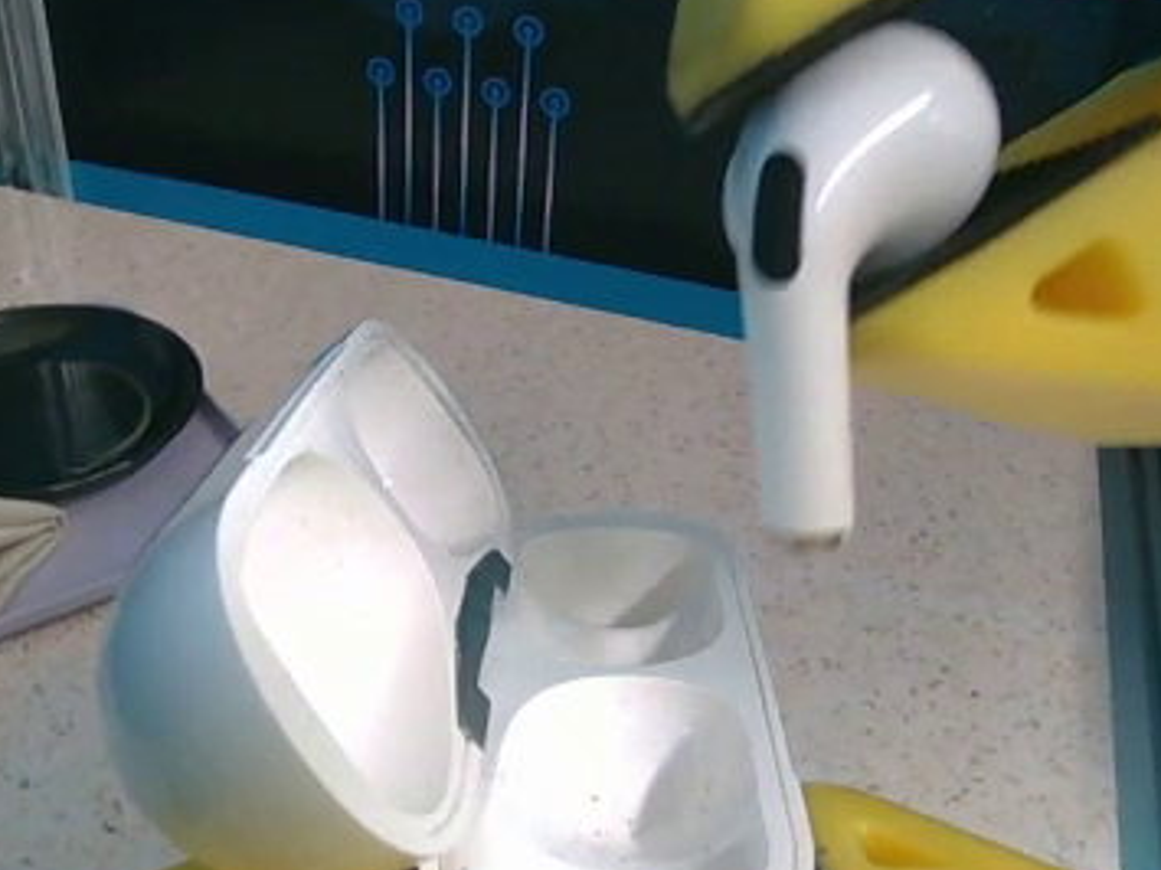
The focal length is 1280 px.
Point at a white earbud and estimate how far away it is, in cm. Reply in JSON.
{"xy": [842, 237], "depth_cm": 7.5}
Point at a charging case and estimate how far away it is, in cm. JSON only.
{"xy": [606, 868], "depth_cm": 6.9}
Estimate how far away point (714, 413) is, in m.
0.64
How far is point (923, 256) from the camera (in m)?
0.08
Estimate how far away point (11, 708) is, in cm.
44.8
